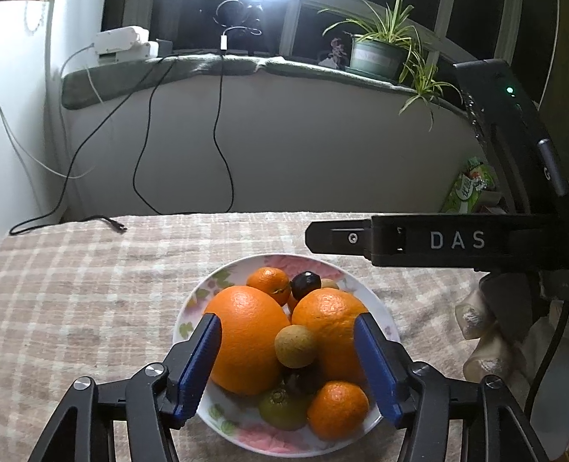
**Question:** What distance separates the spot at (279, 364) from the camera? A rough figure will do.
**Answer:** It's about 6 in away.

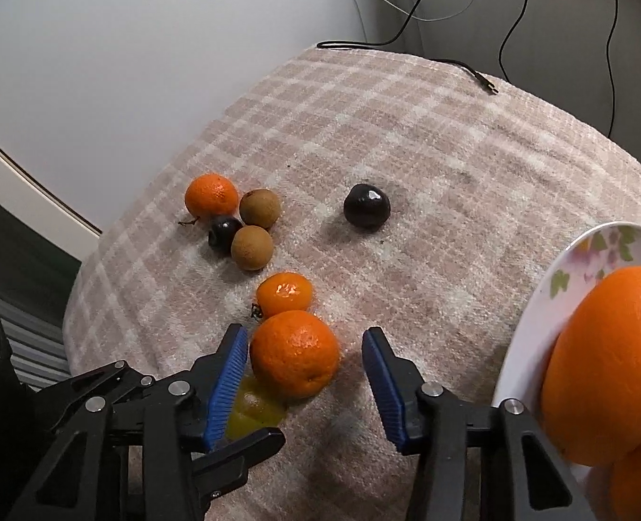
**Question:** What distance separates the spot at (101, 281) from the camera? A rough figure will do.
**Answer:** It's about 8 in away.

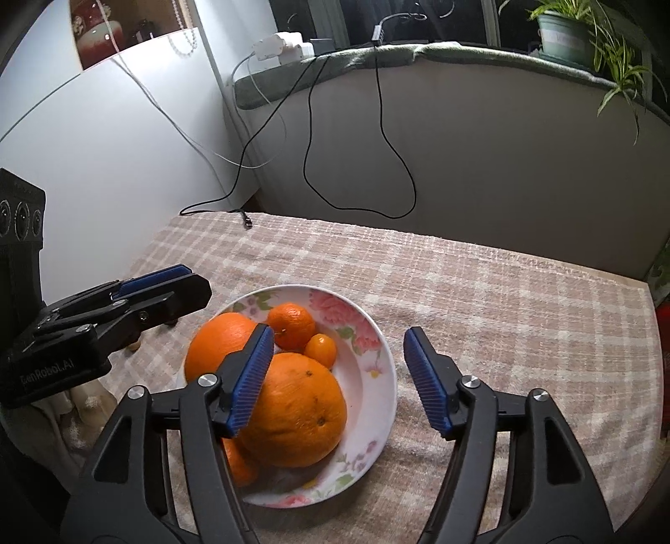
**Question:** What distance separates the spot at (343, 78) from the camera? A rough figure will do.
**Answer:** It's about 15 in away.

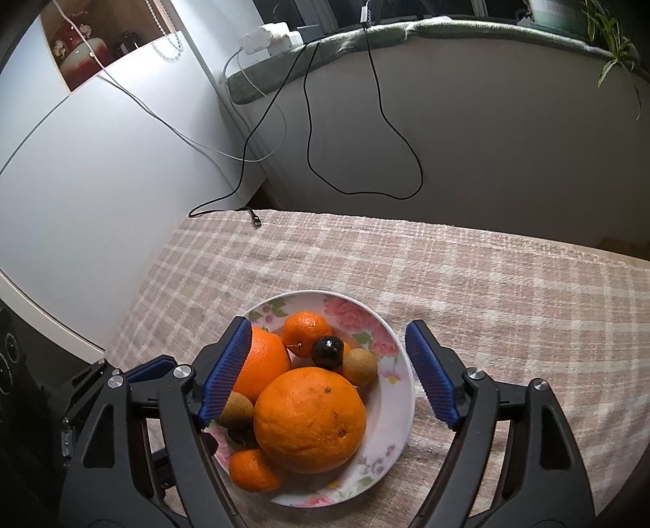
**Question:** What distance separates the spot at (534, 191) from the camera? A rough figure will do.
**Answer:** It's about 15 in away.

